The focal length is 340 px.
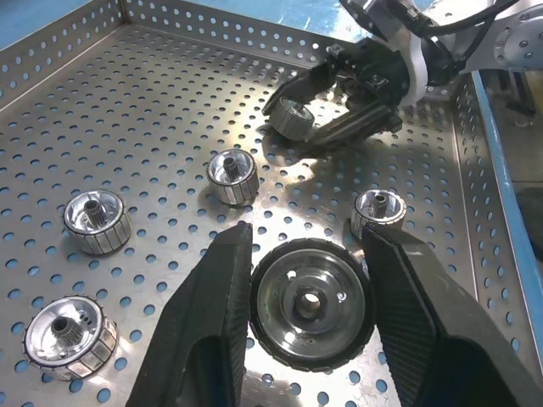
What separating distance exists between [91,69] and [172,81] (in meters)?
0.082

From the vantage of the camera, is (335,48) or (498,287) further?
(335,48)

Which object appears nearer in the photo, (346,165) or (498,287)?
(498,287)

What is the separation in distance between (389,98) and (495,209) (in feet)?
0.356

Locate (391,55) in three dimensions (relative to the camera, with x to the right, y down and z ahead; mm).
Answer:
(88, -112, 244)

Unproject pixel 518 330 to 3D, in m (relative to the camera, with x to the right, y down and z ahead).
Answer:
(0.136, 0.068, 0.182)

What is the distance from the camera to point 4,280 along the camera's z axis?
191mm

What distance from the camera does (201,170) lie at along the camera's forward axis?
0.850 feet

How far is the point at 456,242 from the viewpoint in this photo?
0.235 m

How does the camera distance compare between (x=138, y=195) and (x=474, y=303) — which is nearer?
(x=474, y=303)

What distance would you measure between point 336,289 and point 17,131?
0.966 ft

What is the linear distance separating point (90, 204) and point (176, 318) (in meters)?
0.163

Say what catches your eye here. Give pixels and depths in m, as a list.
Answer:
- roller (311, 303): 0.091 m

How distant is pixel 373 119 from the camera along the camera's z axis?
25.4 centimetres

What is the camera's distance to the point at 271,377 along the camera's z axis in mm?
172

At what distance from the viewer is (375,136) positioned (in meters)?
0.304

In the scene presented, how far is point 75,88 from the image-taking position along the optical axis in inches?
12.10

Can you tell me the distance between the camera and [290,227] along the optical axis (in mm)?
233
